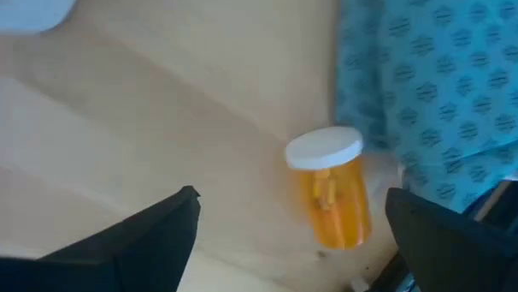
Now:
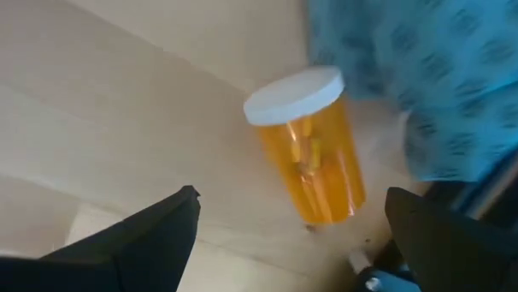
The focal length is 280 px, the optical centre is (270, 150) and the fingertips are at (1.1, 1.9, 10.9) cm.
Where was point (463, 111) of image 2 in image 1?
[448, 169]
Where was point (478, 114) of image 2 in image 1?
[457, 171]
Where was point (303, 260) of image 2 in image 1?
[312, 283]
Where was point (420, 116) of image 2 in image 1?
[417, 171]
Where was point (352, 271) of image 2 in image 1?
out of view
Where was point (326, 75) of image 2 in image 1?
[350, 137]
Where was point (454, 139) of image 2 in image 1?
[441, 187]
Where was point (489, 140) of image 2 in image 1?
[465, 189]
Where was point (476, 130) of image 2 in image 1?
[456, 182]
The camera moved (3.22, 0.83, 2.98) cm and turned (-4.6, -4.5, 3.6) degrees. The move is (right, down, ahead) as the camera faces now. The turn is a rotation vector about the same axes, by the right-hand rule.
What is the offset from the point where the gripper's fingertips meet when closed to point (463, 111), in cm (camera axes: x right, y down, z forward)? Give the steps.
Same point in image 1: (448, 169)
Lens distortion: small
Corrected for the turn = (448, 169) rotated by (4.6, 4.5, -3.6) degrees = (481, 134)
Parallax in y = 134 - 111 = 23 px
Pixels from centre = 134 - 150 = -16 px
Depth = (focal length * move down - pixels from centre * move ahead) / parallax = (280 * 0.83 - (-16) * 2.98) / 23 = (232.4 - (-47.68)) / 23 = 280.08 / 23 = 12.2 cm
Right of the camera = (x - centre x) * depth / focal length = (463 - 270) * 12.2 / 280 = 8.4 cm
Down from the camera = (y - centre y) * depth / focal length = (111 - 150) * 12.2 / 280 = -1.7 cm
Offset = (right, down, depth) - fingertips = (8.4, -1.7, 12.2) - (1.1, 1.9, 10.9) = (7.3, -3.6, 1.3) cm
Between the fingers? no
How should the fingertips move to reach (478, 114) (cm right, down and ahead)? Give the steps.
Same point in image 1: (457, 171)
Lens distortion: small
Corrected for the turn = (457, 171) rotated by (4.6, 4.5, -3.6) degrees = (491, 136)
Parallax in y = 136 - 114 = 22 px
Pixels from centre = 136 - 150 = -14 px
Depth = (focal length * move down - pixels from centre * move ahead) / parallax = (280 * 0.83 - (-14) * 2.98) / 22 = (232.4 - (-41.72)) / 22 = 274.12 / 22 = 12.5 cm
Right of the camera = (x - centre x) * depth / focal length = (478 - 270) * 12.5 / 280 = 9.3 cm
Down from the camera = (y - centre y) * depth / focal length = (114 - 150) * 12.5 / 280 = -1.6 cm
Offset = (right, down, depth) - fingertips = (9.3, -1.6, 12.5) - (1.1, 1.9, 10.9) = (8.2, -3.5, 1.6) cm
Between the fingers? no
